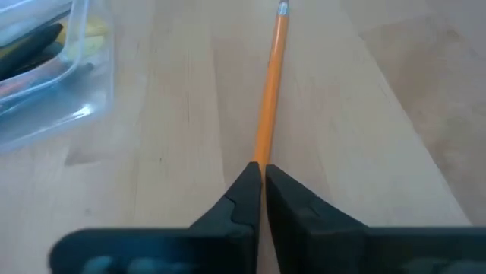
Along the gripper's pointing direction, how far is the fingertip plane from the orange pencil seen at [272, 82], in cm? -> 2.5 cm along the approach axis.
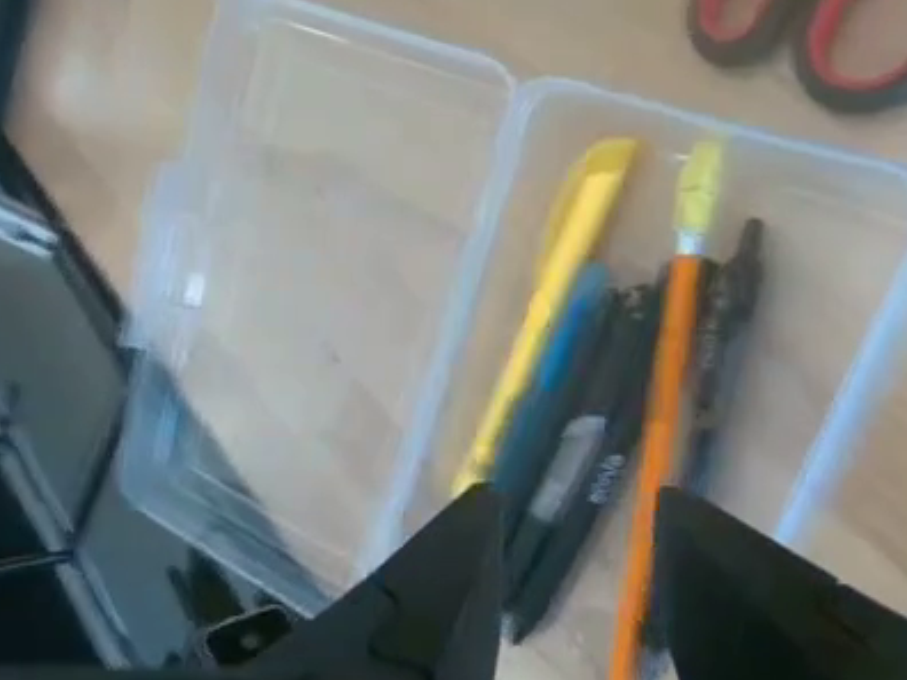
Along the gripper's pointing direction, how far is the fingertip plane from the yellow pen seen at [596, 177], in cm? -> 14.4 cm along the approach axis.
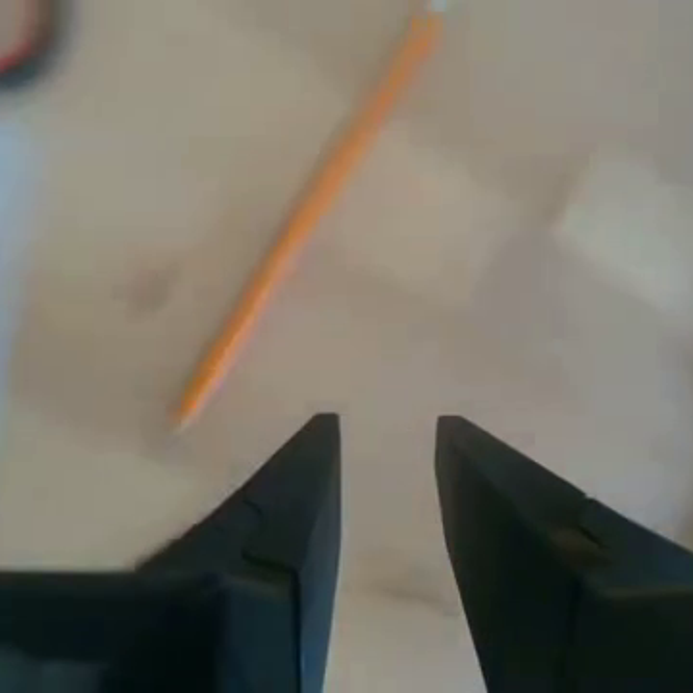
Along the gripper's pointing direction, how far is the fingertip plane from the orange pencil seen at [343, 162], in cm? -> 11.9 cm along the approach axis.
